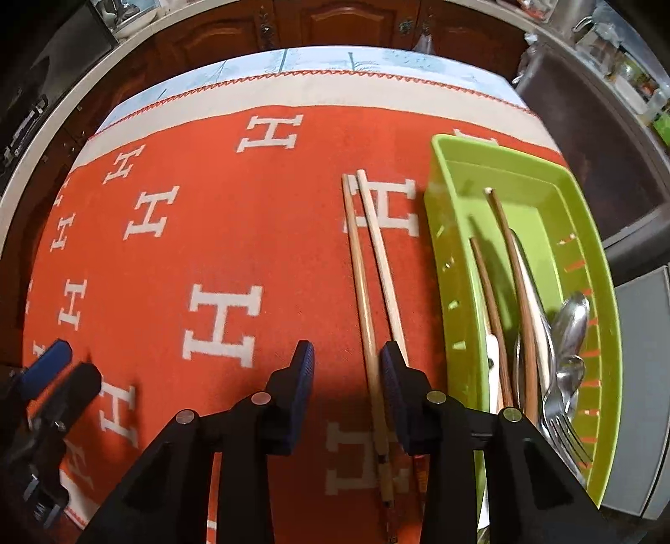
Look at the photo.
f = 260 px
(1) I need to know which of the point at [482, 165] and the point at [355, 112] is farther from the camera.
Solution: I think the point at [355, 112].
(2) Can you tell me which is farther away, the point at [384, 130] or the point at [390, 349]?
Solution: My answer is the point at [384, 130].
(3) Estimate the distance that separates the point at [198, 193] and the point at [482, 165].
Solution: Approximately 191 mm.
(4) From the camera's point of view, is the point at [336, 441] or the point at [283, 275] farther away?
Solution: The point at [283, 275] is further.
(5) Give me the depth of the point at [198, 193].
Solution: It's 155 mm away.
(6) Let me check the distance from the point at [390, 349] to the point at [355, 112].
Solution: roughly 189 mm
